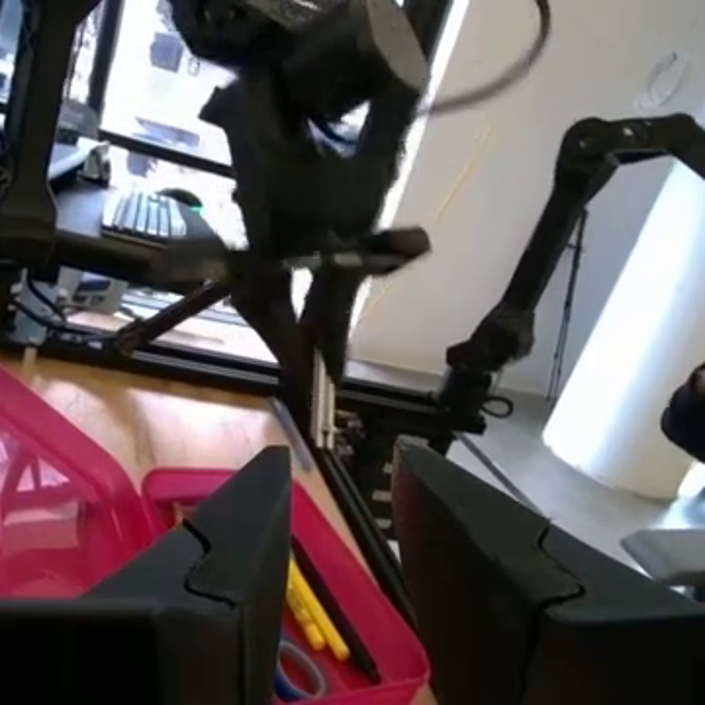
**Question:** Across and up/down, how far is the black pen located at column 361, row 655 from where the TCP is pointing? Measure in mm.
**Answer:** 49 mm right and 266 mm down, roughly.

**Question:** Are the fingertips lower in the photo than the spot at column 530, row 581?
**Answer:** No.

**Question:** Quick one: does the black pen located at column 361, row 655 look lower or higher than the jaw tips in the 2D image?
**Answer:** In the 2D image, the black pen located at column 361, row 655 appears lower than the jaw tips.

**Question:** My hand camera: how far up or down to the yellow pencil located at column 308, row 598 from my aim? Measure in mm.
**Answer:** You need 252 mm down.

